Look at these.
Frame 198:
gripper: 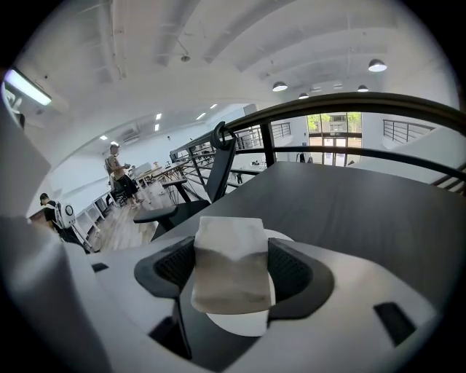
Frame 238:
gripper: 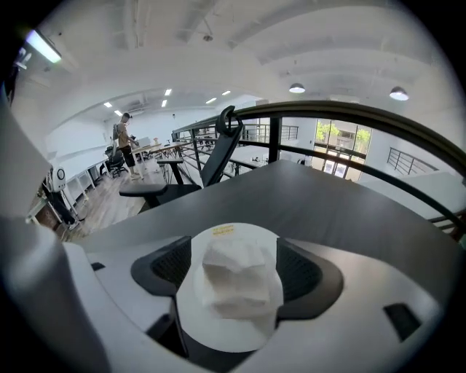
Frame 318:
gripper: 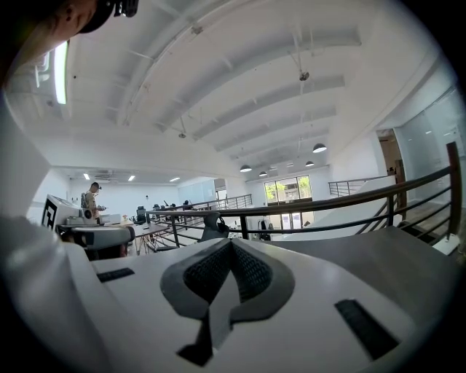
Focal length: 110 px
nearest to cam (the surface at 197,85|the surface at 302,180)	the surface at 197,85
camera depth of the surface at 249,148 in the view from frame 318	19.6 ft
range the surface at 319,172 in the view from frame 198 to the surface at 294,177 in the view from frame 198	0.3 ft
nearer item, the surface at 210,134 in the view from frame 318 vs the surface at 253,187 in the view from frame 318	the surface at 210,134 in the view from frame 318
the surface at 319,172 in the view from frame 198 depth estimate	1.1 ft
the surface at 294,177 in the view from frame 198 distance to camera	1.2 ft
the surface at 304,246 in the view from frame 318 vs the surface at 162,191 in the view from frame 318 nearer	the surface at 304,246 in the view from frame 318
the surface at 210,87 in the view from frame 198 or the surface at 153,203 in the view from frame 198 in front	the surface at 153,203 in the view from frame 198
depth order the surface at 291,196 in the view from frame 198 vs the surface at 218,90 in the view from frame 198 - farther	the surface at 218,90 in the view from frame 198
